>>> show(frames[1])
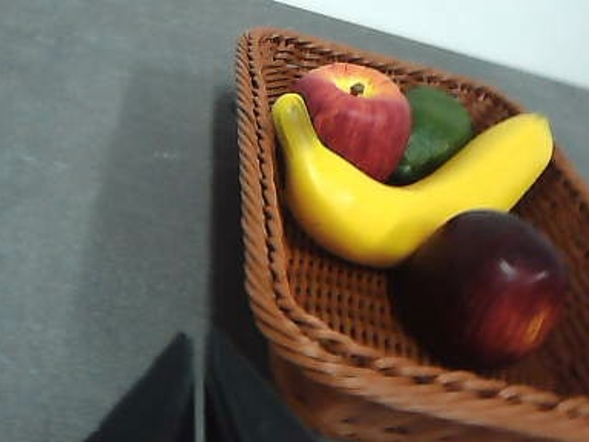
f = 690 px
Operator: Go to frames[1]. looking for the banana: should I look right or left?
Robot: right
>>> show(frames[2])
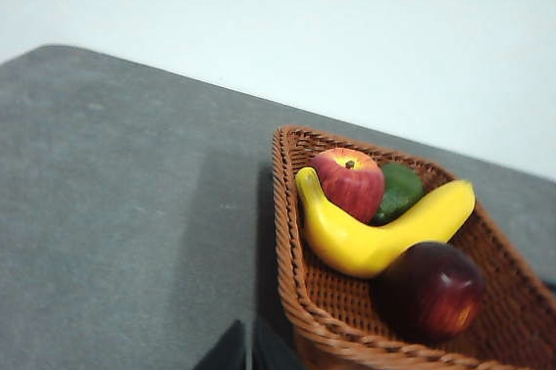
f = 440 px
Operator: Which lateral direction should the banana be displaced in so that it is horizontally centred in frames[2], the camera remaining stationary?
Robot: left
